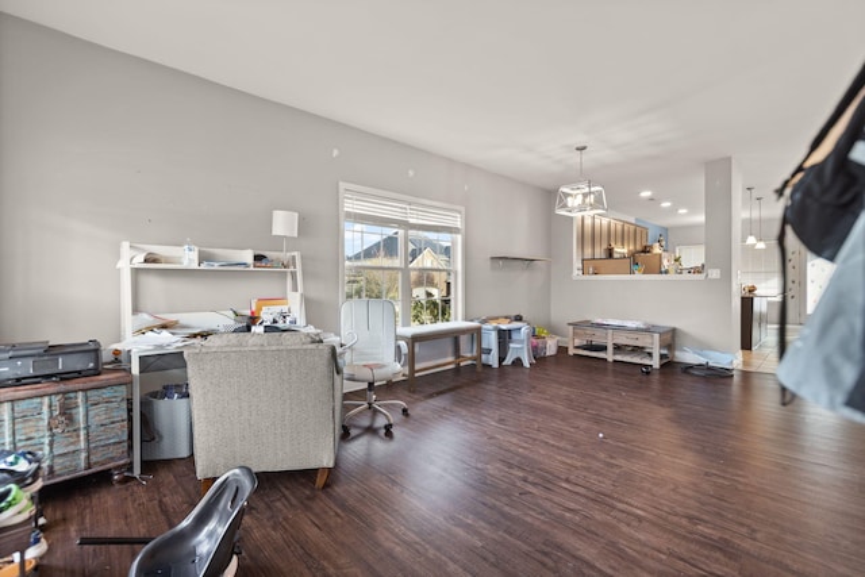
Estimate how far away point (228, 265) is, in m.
3.198
